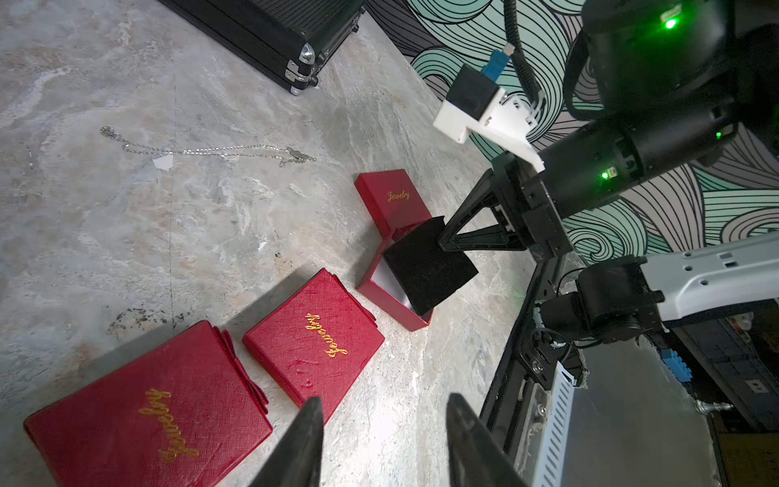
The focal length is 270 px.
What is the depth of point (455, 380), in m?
0.315
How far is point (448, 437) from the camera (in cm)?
9.1
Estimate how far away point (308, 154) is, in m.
0.349
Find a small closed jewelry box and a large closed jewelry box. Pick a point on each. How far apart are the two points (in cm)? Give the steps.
Small closed jewelry box: pixel (313, 337), depth ≈ 22.0 cm
Large closed jewelry box: pixel (147, 409), depth ≈ 15.5 cm
Difference in the image plane ≈ 8.0 cm
Depth difference = 22.0 - 15.5 = 6.5 cm
Straight-line distance = √(difference in the image plane² + depth difference²) = √(8.0² + 6.5²) = 10.3 cm
